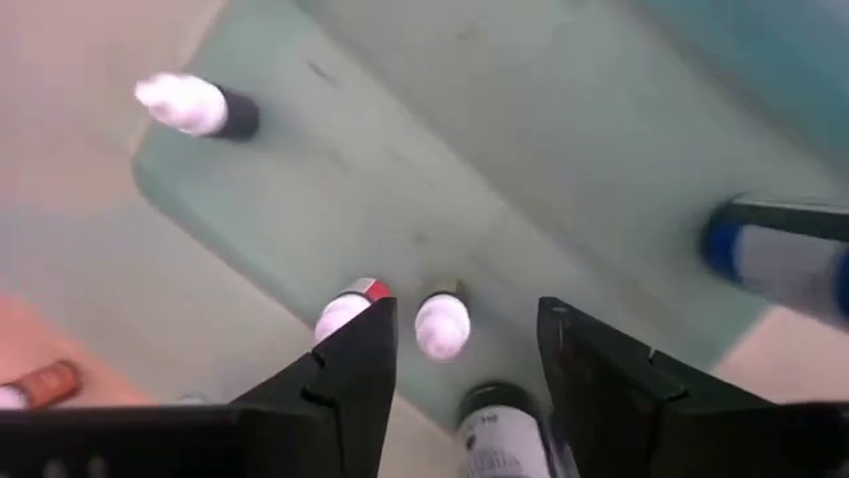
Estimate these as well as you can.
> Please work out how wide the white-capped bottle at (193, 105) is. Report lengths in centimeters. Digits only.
1.8
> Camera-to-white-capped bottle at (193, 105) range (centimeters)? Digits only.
12.7
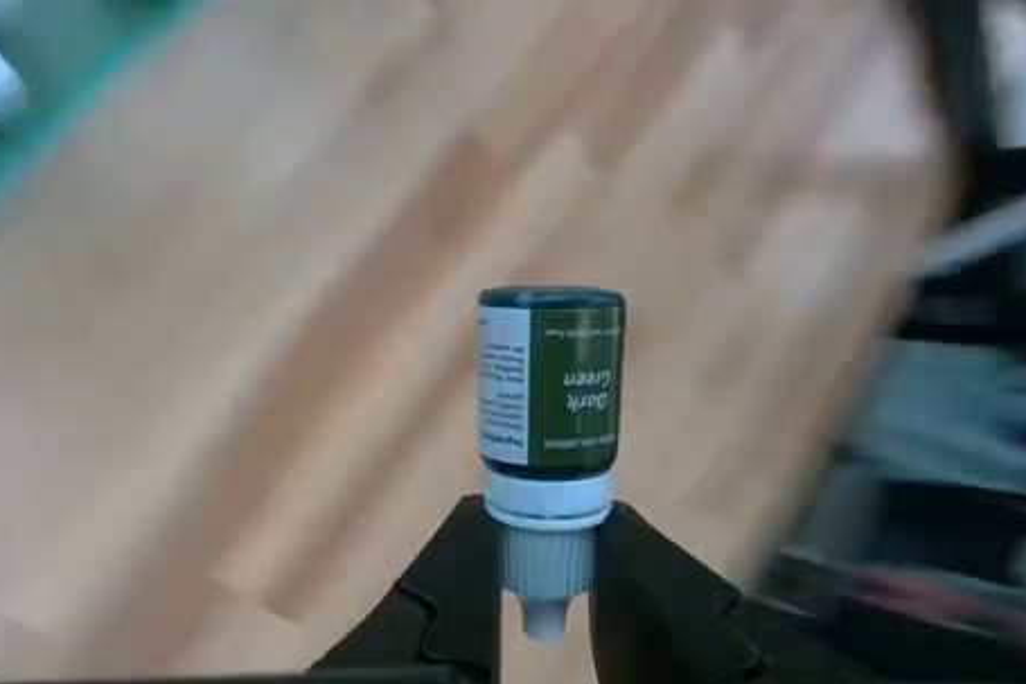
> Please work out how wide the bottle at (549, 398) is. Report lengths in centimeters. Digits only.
1.7
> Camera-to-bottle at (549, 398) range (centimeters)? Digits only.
8.9
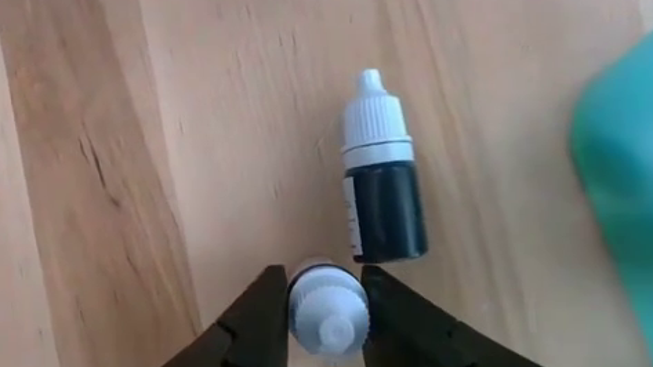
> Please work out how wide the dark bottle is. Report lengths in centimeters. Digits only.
1.6
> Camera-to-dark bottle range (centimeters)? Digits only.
10.4
